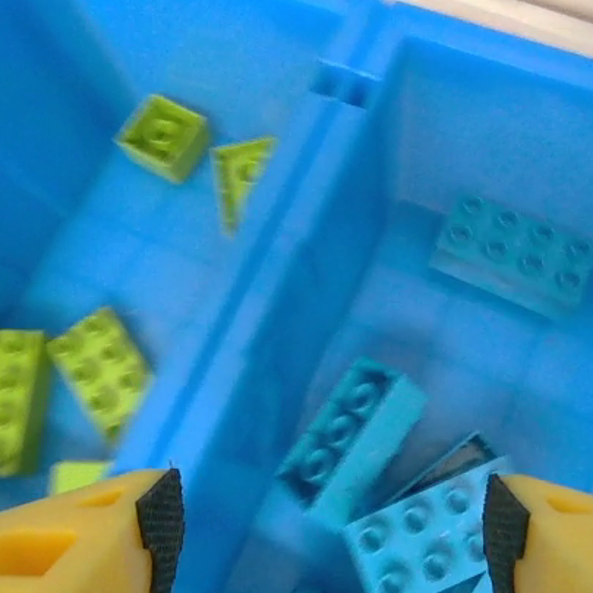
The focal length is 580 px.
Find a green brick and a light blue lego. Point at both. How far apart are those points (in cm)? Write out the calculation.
Green brick: at (0, 401), depth ≈ 25.1 cm
Light blue lego: at (521, 256), depth ≈ 24.7 cm
Offset across the image ≈ 23.6 cm
Depth offset = 25.1 - 24.7 = 0.4 cm
Total distance = √(offset across the image² + depth offset²) = √(23.6² + 0.4²) = 23.6 cm
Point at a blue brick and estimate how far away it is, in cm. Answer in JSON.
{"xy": [418, 548], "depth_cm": 19.8}
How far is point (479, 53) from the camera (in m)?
0.177
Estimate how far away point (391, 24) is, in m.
0.184
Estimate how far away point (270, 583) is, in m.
0.237
